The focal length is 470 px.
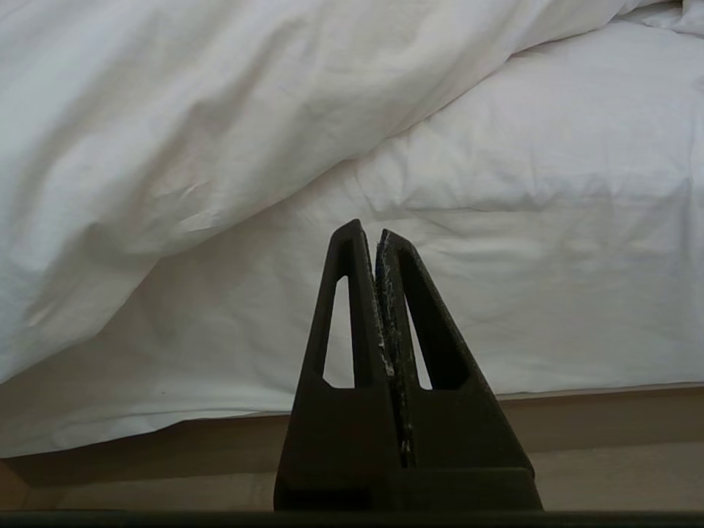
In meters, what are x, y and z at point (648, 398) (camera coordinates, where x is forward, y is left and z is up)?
(0.637, -0.392, -0.178)

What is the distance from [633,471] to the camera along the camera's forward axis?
738 mm

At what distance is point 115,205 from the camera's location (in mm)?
236

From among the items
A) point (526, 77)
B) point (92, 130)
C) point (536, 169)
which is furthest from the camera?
point (526, 77)

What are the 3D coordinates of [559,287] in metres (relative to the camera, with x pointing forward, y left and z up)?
(0.412, -0.178, -0.020)

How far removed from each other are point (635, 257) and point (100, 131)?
1.311 feet

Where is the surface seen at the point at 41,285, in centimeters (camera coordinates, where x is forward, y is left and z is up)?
(23.1, 15.4, -1.1)

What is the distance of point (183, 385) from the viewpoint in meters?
0.455

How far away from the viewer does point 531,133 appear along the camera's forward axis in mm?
376

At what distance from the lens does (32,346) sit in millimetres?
239

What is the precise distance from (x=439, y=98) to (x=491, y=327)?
206mm

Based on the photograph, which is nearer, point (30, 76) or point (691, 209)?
point (30, 76)

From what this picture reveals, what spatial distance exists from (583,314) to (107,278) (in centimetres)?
38.6

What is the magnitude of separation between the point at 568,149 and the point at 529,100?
55 mm

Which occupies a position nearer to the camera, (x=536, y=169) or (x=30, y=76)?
(x=30, y=76)

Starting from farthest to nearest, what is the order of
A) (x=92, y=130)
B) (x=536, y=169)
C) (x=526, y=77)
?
(x=526, y=77) → (x=536, y=169) → (x=92, y=130)

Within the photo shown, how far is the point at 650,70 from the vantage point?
45.8cm

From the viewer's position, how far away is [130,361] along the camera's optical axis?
0.432 meters

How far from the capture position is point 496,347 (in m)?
0.451

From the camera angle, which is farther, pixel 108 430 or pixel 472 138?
pixel 108 430

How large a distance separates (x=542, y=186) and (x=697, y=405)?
51.8cm

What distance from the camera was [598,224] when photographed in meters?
0.380

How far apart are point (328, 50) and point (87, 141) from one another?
14.2cm
